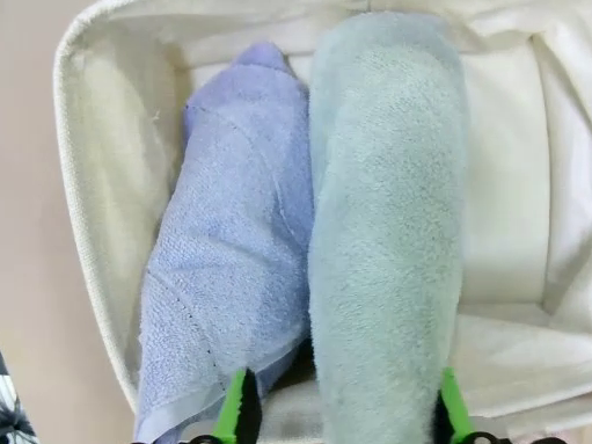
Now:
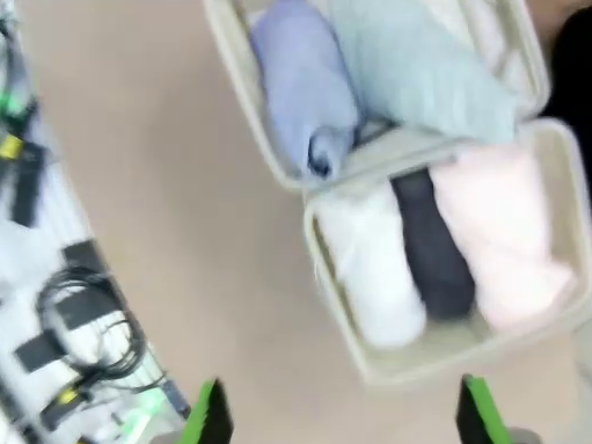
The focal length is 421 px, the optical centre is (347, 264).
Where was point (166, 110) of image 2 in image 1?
hidden
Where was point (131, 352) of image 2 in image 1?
hidden
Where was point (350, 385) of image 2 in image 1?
out of view
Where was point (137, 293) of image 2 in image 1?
[30, 398]
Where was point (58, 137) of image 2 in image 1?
out of view
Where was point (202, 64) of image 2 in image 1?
hidden
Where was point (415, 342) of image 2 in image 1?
out of view
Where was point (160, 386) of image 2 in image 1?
out of view
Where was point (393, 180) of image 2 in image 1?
hidden
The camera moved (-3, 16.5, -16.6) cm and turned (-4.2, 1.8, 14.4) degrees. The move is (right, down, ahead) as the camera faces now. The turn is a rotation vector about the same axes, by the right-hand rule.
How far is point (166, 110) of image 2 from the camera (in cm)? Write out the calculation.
Match in image 1: hidden, so can't triangulate
Estimated depth ~ 44.4 cm
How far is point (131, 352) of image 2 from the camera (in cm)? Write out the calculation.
Match in image 1: hidden, so can't triangulate
Estimated depth ~ 69.8 cm
